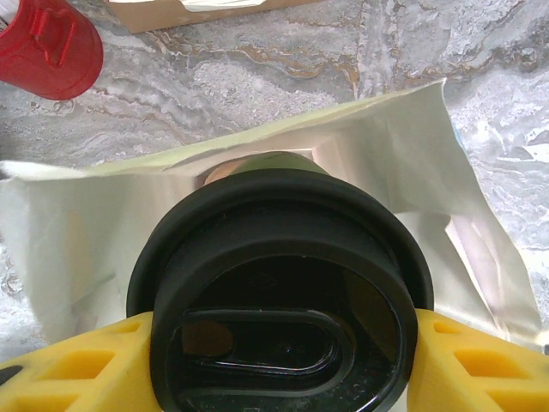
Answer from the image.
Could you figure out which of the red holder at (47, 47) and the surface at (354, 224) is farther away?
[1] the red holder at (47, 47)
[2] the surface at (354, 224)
1
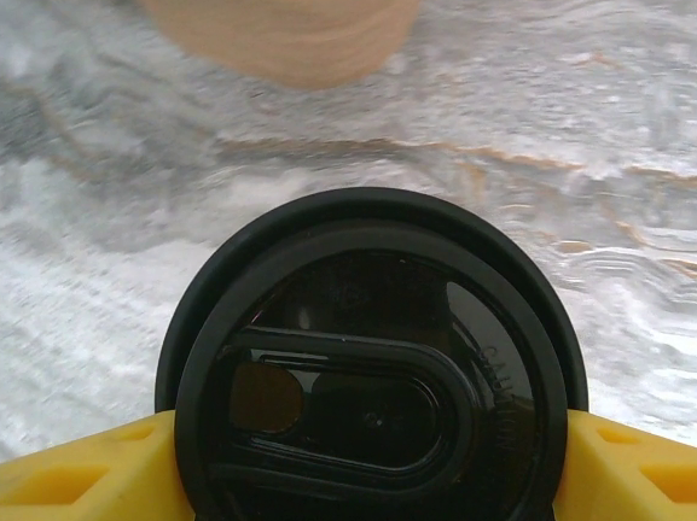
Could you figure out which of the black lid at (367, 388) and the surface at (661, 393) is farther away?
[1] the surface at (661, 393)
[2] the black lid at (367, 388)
1
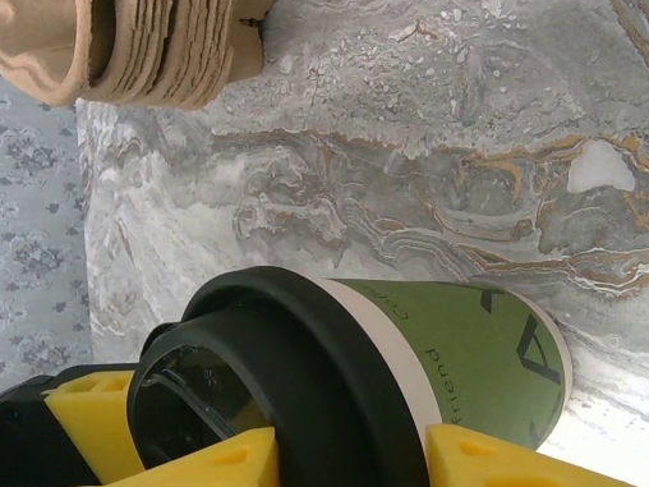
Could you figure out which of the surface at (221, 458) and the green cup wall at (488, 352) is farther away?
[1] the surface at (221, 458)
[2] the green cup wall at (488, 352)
2
